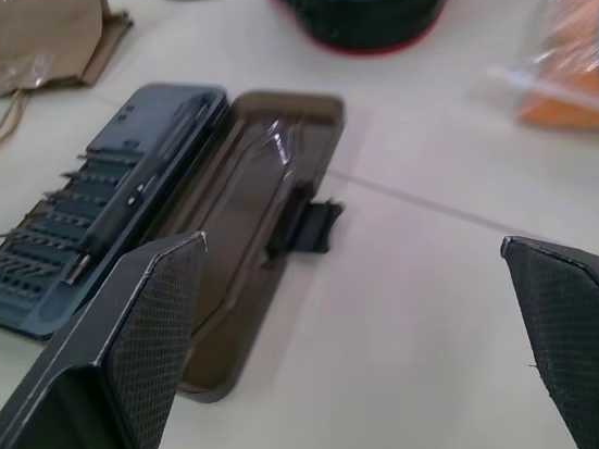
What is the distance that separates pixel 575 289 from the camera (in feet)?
0.248

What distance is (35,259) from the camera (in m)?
0.241

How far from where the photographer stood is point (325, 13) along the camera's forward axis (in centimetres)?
34.0

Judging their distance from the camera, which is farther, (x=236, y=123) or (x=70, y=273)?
(x=236, y=123)

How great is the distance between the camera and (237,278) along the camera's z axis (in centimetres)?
22.9

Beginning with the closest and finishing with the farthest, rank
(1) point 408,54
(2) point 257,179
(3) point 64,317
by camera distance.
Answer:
(3) point 64,317 < (2) point 257,179 < (1) point 408,54

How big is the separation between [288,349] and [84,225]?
142mm

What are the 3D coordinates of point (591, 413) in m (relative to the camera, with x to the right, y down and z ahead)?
(0.048, 0.031, 0.070)

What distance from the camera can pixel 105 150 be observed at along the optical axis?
29.7 cm

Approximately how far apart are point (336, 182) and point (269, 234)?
0.059 m

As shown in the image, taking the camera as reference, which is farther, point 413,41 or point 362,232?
point 413,41

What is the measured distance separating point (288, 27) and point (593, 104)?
276 millimetres

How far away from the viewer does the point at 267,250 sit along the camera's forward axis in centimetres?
23.7

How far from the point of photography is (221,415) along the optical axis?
188 millimetres

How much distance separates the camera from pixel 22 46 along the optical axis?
40.3cm

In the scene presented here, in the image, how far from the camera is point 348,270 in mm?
230

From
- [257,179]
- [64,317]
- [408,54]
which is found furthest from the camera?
[408,54]

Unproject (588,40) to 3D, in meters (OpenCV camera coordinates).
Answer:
(0.171, -0.108, 0.254)

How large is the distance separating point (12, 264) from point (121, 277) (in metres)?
0.216

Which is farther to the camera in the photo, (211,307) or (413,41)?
(413,41)

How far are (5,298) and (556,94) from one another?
12.99 inches

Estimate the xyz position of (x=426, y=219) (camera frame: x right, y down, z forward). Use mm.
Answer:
(73, -3, 246)

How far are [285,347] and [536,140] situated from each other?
0.677 feet
